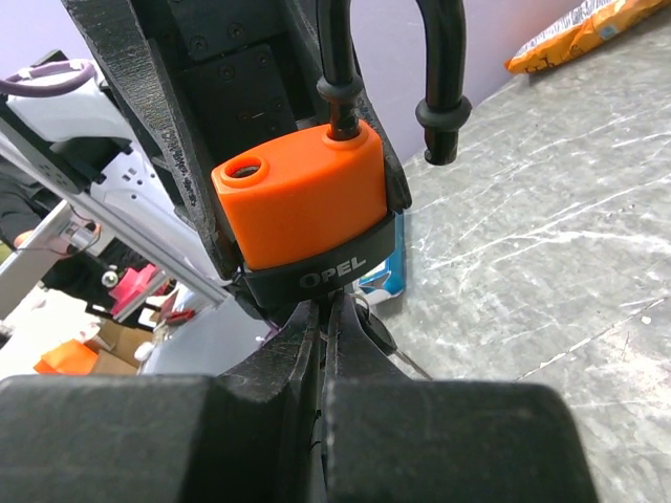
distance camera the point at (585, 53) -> Roughly 61.1 cm.
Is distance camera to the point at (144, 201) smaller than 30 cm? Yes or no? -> No.
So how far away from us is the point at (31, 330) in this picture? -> Roughly 235.3 cm.
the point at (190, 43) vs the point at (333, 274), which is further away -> The point at (190, 43).
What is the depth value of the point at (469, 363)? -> Roughly 40.0 cm.
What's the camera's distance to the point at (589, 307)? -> Roughly 35.5 cm.
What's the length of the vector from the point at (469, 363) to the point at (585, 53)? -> Roughly 51.6 cm.
